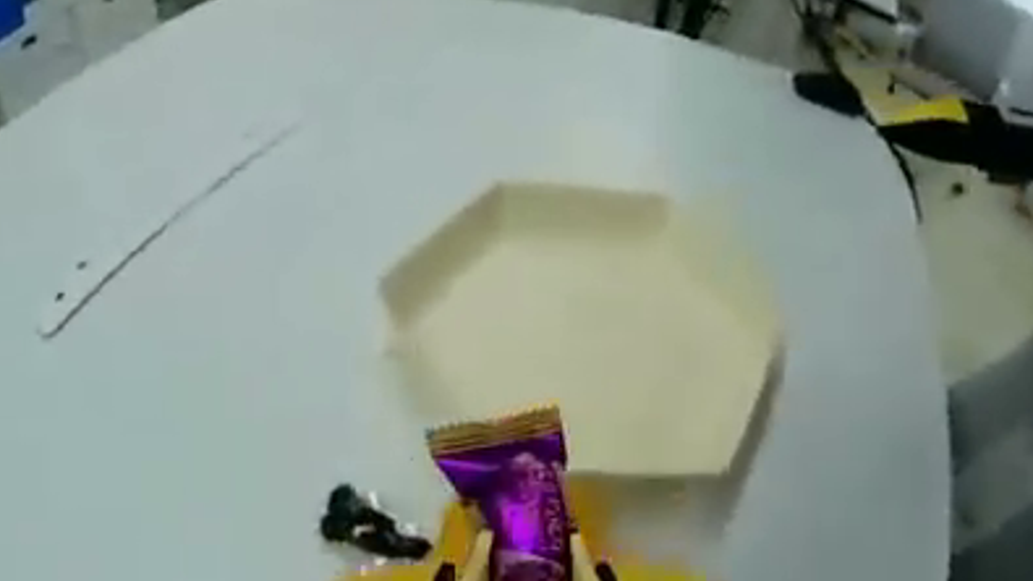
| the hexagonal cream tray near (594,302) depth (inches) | 12.8 |
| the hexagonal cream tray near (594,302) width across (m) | 0.211 |
